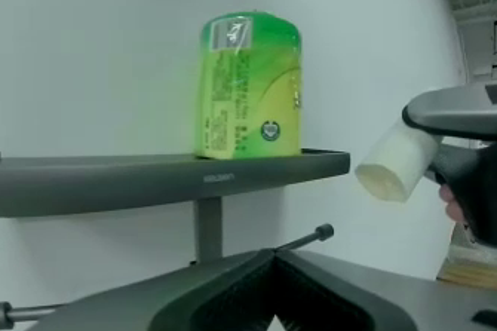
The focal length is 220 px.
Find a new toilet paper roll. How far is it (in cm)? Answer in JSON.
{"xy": [249, 89], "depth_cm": 14.3}
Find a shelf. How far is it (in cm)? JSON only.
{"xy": [95, 175], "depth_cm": 8.4}
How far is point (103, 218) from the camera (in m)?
0.15
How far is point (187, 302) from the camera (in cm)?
6.0
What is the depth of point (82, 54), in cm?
14.0
